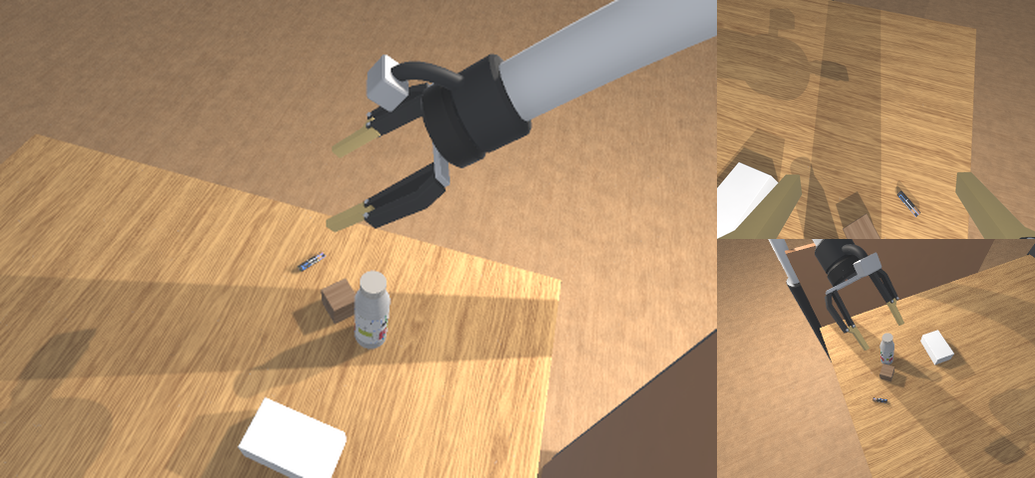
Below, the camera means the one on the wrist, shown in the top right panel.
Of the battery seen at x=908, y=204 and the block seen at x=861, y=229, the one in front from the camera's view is the block.
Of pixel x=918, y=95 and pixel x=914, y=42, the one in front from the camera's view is pixel x=918, y=95.
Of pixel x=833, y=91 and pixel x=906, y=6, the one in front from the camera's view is pixel x=833, y=91.
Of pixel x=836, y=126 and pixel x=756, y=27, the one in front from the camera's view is pixel x=836, y=126.
